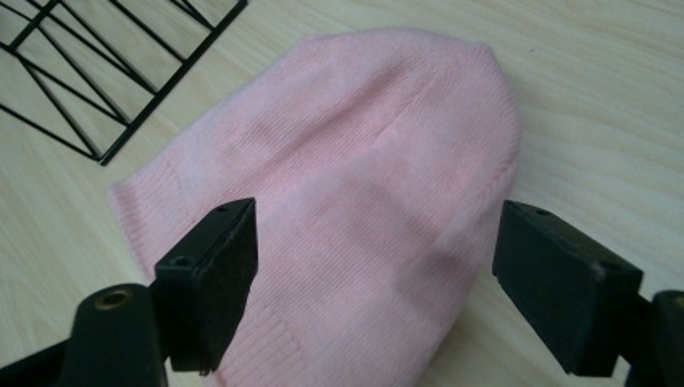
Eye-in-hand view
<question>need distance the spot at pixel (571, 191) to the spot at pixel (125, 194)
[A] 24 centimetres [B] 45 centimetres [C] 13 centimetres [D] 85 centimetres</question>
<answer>A</answer>
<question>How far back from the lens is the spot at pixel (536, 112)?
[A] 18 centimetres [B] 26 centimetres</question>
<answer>A</answer>
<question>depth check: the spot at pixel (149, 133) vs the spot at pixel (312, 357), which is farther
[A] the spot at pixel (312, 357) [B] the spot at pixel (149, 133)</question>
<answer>B</answer>
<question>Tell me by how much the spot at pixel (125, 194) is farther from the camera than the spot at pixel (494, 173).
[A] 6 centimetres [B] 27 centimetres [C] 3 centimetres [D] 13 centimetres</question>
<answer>A</answer>
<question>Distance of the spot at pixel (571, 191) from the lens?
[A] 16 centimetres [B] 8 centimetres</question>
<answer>A</answer>
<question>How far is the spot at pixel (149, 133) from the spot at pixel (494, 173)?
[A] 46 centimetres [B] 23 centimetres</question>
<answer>B</answer>
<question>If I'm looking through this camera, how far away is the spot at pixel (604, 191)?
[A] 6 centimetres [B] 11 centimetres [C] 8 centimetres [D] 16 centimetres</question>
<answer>D</answer>
